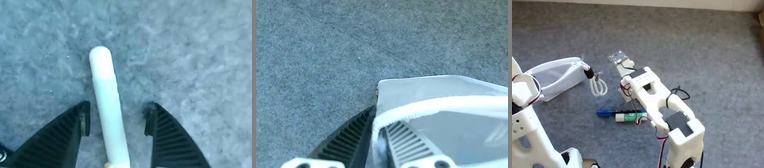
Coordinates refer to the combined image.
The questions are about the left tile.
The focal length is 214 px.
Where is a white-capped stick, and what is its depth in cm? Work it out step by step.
Position in the image: (106, 90)
Endpoints: (99, 116), (121, 112)
Size in pixels = sqrt((121 - 99)^2 + (116 - 112)^2) = 22 px
True size: about 1.2 cm
Distance from the camera = focal length * true size / size in pixels = 214 * 1.2 / 22 = 11.7 cm
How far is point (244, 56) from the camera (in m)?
0.112
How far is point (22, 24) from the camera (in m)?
0.108
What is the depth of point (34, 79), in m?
0.115
